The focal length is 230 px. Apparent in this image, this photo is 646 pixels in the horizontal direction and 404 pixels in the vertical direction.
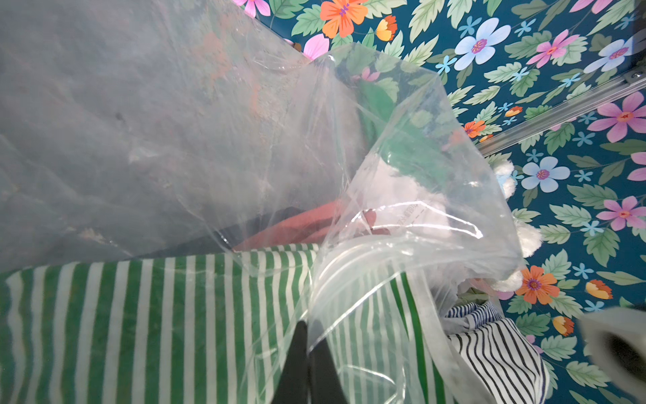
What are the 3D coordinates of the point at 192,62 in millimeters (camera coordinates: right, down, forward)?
(-124, -134, 228)

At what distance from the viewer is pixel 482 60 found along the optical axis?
1.431 feet

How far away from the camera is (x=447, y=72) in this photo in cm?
45.3

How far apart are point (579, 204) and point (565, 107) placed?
0.732 feet

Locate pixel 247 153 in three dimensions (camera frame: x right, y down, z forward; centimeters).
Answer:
(-6.9, -4.8, 23.4)

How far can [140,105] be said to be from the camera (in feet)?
0.60

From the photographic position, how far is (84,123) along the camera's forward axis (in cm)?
15.7

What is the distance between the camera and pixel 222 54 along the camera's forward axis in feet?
0.85

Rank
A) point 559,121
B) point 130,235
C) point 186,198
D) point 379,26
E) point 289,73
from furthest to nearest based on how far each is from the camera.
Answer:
1. point 559,121
2. point 379,26
3. point 289,73
4. point 186,198
5. point 130,235

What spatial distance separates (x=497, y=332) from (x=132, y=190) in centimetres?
48.2

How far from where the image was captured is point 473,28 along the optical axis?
381mm

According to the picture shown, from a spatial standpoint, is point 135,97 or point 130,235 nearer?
point 130,235

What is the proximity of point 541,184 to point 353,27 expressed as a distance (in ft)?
2.04

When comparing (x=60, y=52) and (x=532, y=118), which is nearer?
(x=60, y=52)

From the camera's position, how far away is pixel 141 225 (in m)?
0.16

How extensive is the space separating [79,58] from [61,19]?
0.03m

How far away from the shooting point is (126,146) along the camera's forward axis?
168mm

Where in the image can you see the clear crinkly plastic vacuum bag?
(402, 157)
